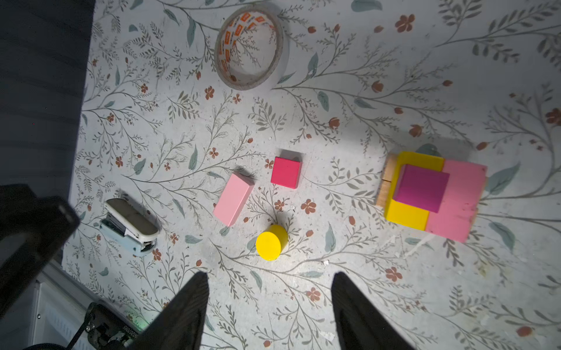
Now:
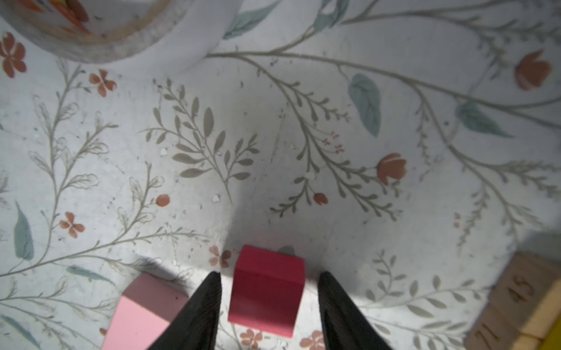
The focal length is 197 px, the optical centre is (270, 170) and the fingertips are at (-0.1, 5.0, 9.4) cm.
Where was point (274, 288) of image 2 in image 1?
[288, 170]
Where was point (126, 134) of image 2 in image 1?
[241, 116]
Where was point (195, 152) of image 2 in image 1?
[264, 121]
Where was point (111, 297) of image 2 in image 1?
[222, 186]
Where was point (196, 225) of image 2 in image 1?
[261, 150]
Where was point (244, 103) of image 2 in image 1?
[282, 103]
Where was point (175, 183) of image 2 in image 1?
[255, 133]
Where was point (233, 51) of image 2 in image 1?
[280, 87]
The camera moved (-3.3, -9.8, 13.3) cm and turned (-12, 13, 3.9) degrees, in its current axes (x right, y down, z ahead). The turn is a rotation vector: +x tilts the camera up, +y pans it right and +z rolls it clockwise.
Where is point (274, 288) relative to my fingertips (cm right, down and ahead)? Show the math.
Same point in image 1: (288, 170)
Lens distortion: small
Corrected for the turn = (288, 170) rotated by (12, -13, -3.9) degrees = (241, 128)
Disparity in y = 128 - 288 = -160 px
Pixels from centre = 128 - 170 = -42 px
Depth = (focal length · move down - pixels from centre · move ahead) / disparity = (197 · (-9.8) - (-42) · 13.3) / (-160) = (-1930.6 - (-558.6)) / (-160) = -1372 / (-160) = 8.6 cm
Right of the camera ≈ 0.2 cm
Down from the camera ≈ 4.8 cm
From the fingertips = (right, down, depth) - fingertips = (0.2, 4.8, 8.6) - (-0.1, 5.0, 9.4) = (0.3, -0.2, -0.8) cm
Between the fingers? yes
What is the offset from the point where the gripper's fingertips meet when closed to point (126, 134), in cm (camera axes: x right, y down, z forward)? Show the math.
Same point in image 1: (241, 116)
Lens distortion: small, but non-square pixels can throw off triangulation
Depth by eye ≈ 9.1 cm
Right of the camera = (x - centre x) · depth / focal length = (126 - 270) · 9.1 / 197 = -6.7 cm
Down from the camera = (y - centre y) · depth / focal length = (134 - 170) · 9.1 / 197 = -1.7 cm
From the fingertips = (right, down, depth) - fingertips = (-6.7, -1.7, 9.1) - (-0.1, 5.0, 9.4) = (-6.6, -6.7, -0.3) cm
Between the fingers? no
